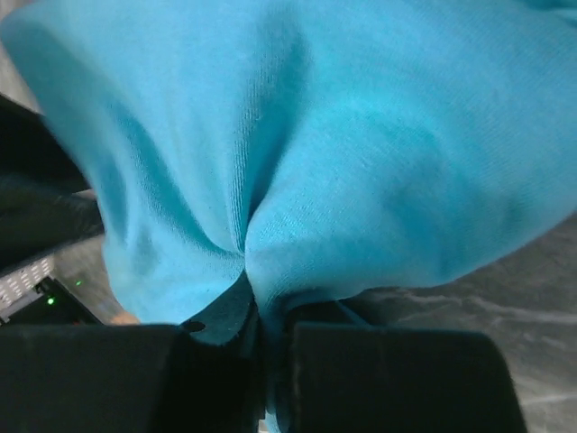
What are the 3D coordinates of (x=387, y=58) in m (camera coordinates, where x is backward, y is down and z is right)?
(-0.086, -0.038, 0.022)

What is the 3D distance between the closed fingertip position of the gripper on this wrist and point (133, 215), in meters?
0.070

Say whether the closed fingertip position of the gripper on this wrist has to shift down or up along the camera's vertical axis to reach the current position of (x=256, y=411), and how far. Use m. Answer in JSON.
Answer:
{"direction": "down", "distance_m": 0.021}

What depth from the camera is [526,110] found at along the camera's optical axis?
0.253 feet

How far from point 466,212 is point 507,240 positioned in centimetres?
1.4

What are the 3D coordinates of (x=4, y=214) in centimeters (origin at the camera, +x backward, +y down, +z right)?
(-14.7, 0.0, -12.2)

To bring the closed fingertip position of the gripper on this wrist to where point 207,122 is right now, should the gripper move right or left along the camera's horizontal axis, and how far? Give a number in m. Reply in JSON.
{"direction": "left", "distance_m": 0.023}

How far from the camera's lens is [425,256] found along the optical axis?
9.8 cm

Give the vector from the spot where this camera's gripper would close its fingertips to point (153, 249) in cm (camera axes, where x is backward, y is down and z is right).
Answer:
(-1.2, -0.3, -5.9)

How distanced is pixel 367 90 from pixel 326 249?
0.141ft

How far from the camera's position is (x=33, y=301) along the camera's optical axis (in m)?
0.504

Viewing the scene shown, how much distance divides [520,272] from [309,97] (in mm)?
78

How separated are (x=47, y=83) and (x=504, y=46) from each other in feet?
0.550

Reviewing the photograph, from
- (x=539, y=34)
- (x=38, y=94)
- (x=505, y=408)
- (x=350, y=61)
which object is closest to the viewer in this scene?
(x=505, y=408)

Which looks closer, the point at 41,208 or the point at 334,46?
the point at 334,46

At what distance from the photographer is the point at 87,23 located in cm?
12.3

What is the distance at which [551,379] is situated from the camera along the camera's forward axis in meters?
0.111

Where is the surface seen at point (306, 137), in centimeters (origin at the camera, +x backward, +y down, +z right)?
(-10.2, -2.2, 0.3)

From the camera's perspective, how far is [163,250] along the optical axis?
0.157 metres

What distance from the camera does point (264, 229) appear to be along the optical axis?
0.102m

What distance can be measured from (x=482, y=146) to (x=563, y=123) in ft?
0.052

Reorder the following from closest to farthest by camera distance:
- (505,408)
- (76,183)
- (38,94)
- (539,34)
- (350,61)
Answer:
(505,408), (539,34), (350,61), (38,94), (76,183)

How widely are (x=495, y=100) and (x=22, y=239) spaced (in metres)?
0.184

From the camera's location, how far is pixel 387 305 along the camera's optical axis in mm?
138

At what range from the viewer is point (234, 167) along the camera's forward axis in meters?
0.112

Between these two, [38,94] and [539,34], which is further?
[38,94]

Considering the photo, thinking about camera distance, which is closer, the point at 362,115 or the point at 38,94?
the point at 362,115
